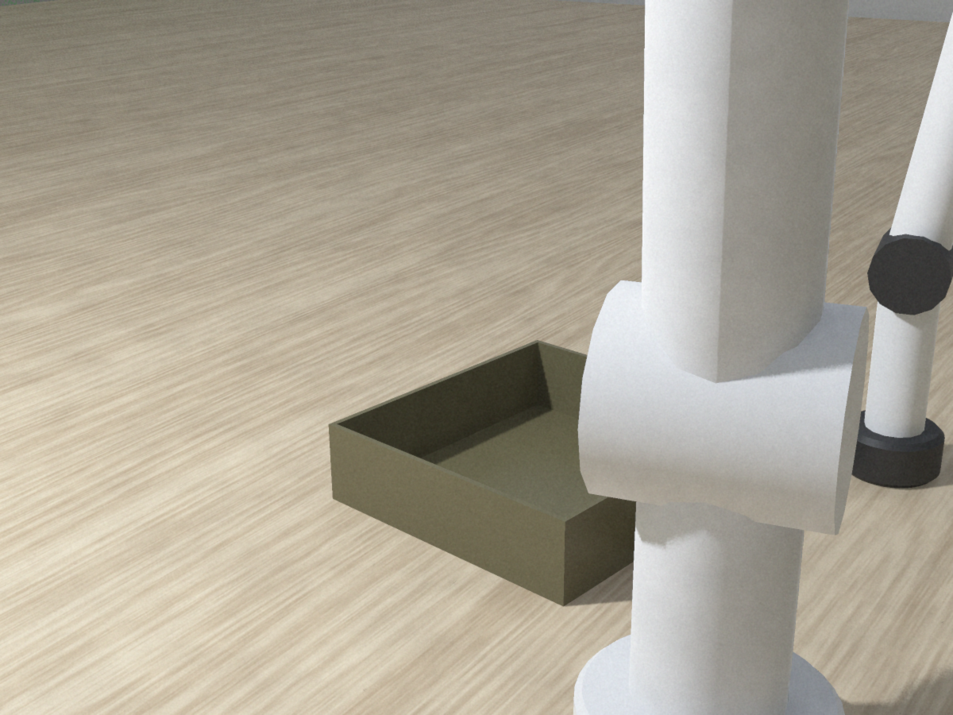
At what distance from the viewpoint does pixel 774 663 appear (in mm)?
588

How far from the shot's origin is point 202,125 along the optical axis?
2.232 meters

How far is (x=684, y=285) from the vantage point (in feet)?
1.693

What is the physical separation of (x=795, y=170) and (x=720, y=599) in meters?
0.197

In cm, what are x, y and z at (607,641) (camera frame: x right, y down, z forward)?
(7.6, 16.5, 73.6)

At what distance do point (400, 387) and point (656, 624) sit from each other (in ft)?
1.772

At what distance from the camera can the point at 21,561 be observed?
0.827 metres

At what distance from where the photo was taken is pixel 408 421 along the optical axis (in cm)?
94.0

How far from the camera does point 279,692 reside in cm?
69.3

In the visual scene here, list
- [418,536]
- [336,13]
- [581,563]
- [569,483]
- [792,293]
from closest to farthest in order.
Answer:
[792,293] → [581,563] → [418,536] → [569,483] → [336,13]

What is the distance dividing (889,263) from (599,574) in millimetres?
294

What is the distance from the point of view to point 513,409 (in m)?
1.031

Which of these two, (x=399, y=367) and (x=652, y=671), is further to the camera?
(x=399, y=367)

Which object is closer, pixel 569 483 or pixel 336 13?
pixel 569 483

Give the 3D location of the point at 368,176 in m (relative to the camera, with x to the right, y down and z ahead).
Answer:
(-0.158, -0.264, 1.851)

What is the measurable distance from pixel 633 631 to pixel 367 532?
0.934 feet

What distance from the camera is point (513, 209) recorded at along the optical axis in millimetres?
1667
